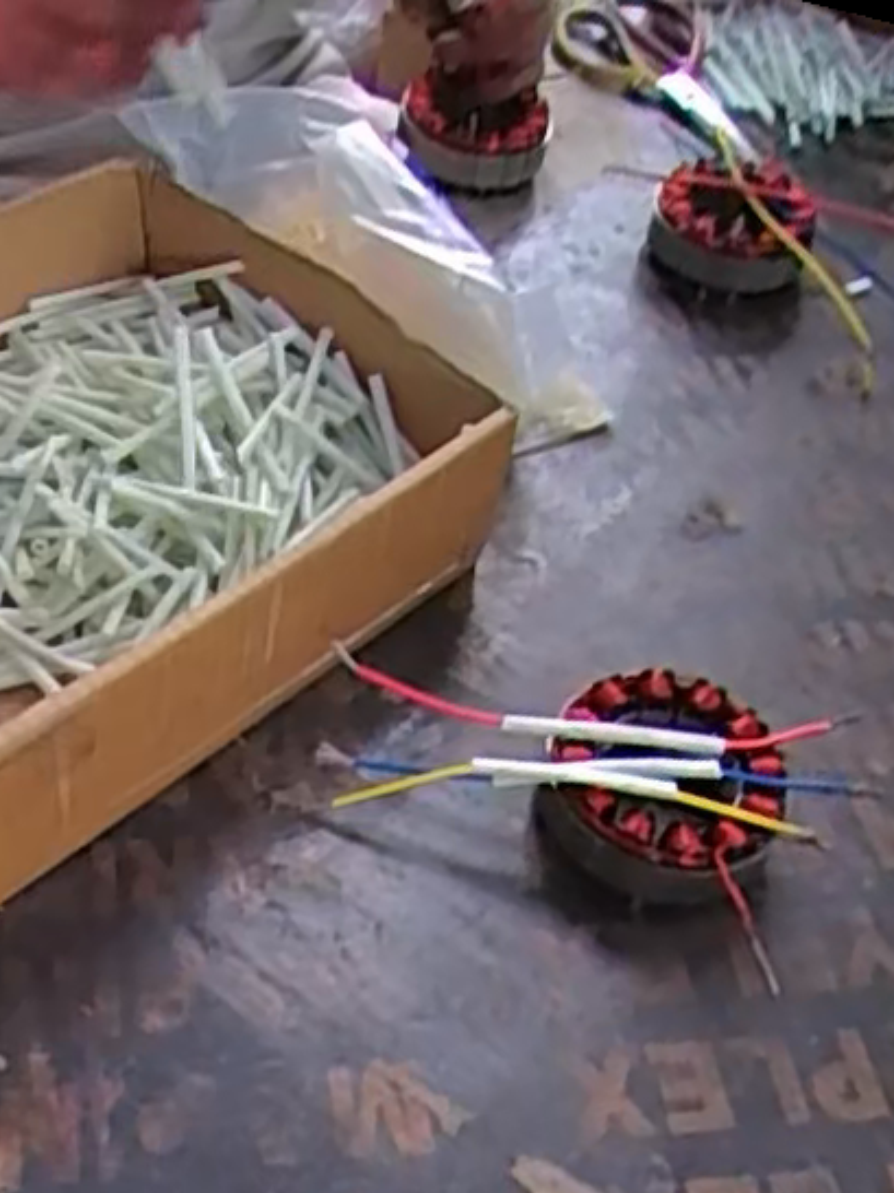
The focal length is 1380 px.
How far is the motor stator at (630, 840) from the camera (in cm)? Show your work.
Edge pixels: (337, 647), (793, 840)
True size: about 18.8 cm
Size in pixels = sqrt((793 - 337)^2 + (840 - 647)^2) = 495 px
Distance = focal length * true size / size in pixels = 1380 * 18.8 / 495 = 52.4 cm
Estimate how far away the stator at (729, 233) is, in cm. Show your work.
Edge pixels: (648, 227), (816, 227)
True size: about 9.6 cm
Size in pixels = 816 - 648 = 168 px
Distance = focal length * true size / size in pixels = 1380 * 9.6 / 168 = 78.9 cm
